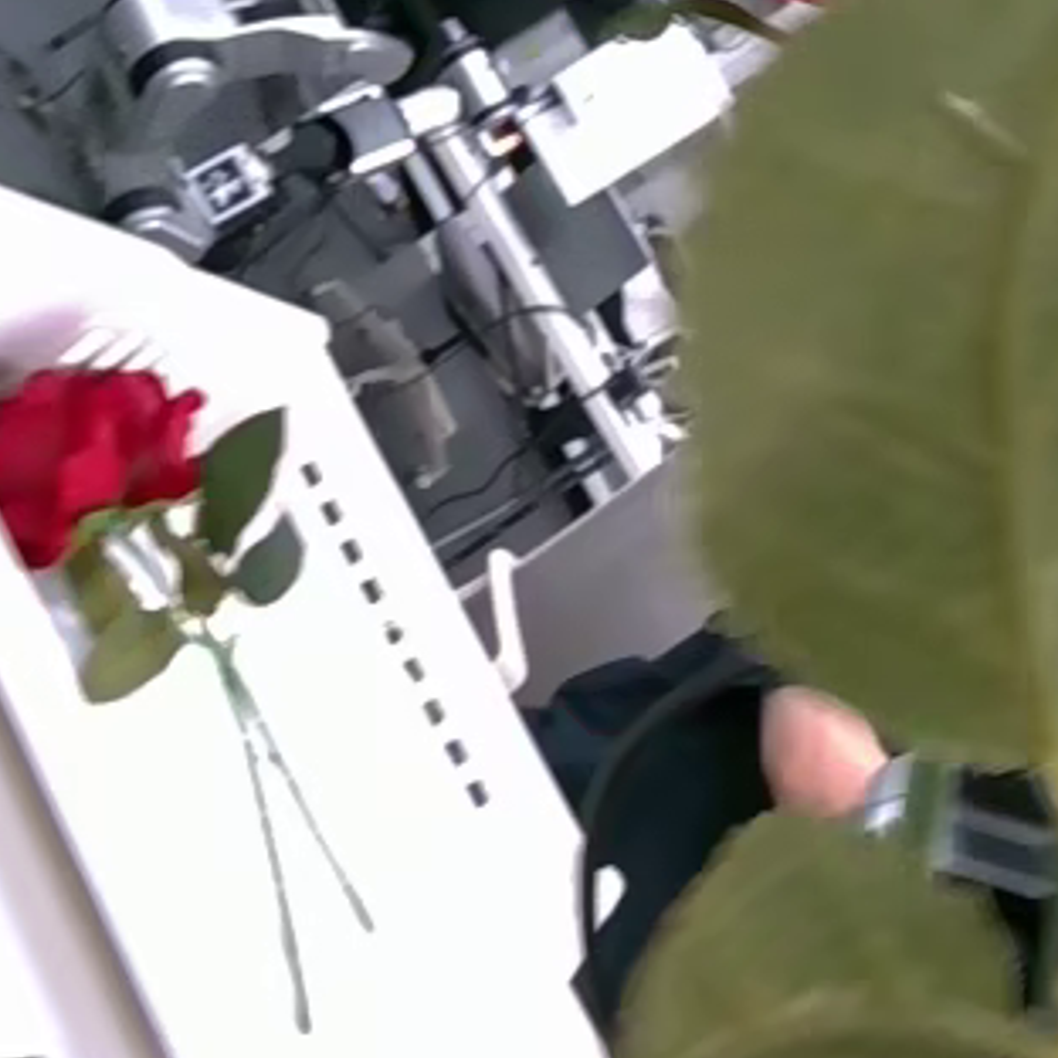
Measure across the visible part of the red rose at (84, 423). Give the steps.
Real span ≈ 6.5 cm
Opposite edges: (58, 370), (125, 504)
Span in the image = √((125 - 58)² + (504 - 370)²) = 150 px
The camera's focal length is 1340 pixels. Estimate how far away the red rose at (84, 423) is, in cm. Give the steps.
Distance = focal length · real span / span in the image = 1340 · 6.5 / 150 = 58.1 cm
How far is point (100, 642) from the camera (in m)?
0.571
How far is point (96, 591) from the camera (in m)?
0.584
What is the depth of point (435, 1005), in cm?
69.4
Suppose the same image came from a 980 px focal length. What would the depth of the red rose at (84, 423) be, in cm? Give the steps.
Distance = focal length · real span / span in the image = 980 · 6.5 / 150 = 42.5 cm
